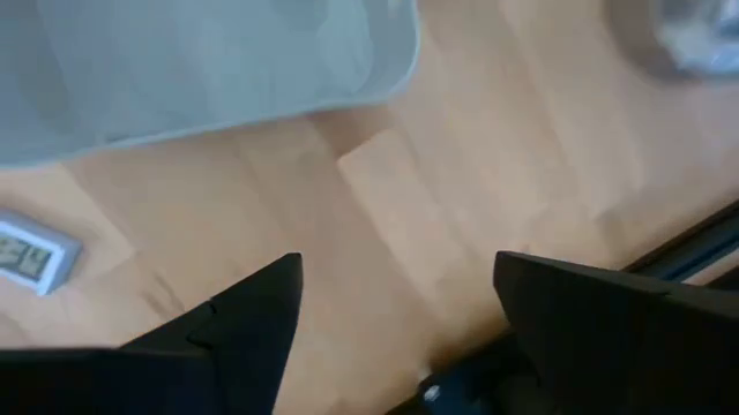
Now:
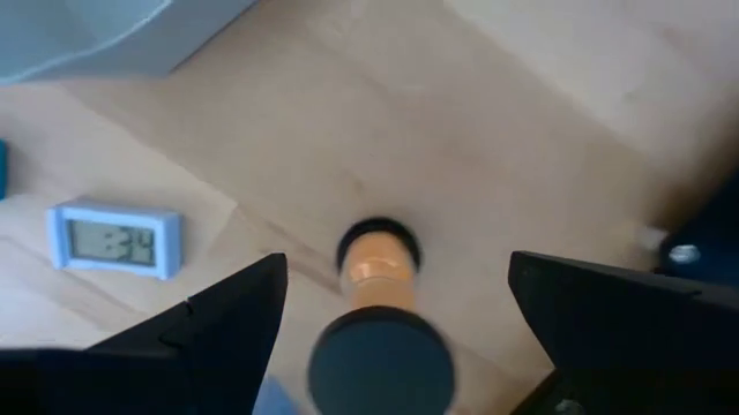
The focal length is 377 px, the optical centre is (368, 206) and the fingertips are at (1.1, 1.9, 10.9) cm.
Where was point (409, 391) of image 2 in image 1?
out of view
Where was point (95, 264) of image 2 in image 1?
out of view
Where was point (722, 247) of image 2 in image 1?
[453, 394]
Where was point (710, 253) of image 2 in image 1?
[445, 396]
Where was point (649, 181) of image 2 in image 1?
[433, 336]
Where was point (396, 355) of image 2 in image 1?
out of view
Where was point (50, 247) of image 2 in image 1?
out of view
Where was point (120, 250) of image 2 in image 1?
[9, 257]
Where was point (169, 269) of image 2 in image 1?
[51, 287]
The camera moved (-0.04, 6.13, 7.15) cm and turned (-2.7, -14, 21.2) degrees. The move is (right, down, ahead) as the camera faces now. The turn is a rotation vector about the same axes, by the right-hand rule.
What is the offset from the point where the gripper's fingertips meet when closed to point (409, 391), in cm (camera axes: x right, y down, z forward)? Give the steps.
Same point in image 1: out of view, so can't triangulate
Estimated depth ≈ 10.6 cm
Right of the camera = (x − centre x) × depth ÷ focal length = (409 − 368) × 10.6 ÷ 377 = 1.2 cm
Down from the camera = (y − centre y) × depth ÷ focal length = (391 − 206) × 10.6 ÷ 377 = 5.2 cm
From the fingertips = (right, down, depth) − fingertips = (1.2, 5.2, 10.6) − (1.1, 1.9, 10.9) = (0.1, 3.3, -0.3) cm
Between the fingers? no
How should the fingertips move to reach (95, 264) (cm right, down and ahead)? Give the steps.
Same point in image 1: out of view, so can't triangulate
Estimated depth ≈ 20.1 cm
Right of the camera ≈ -14.8 cm
Down from the camera ≈ 3.1 cm
From the fingertips = (right, down, depth) − fingertips = (-14.8, 3.1, 20.1) − (1.1, 1.9, 10.9) = (-15.9, 1.2, 9.2) cm
Between the fingers? no
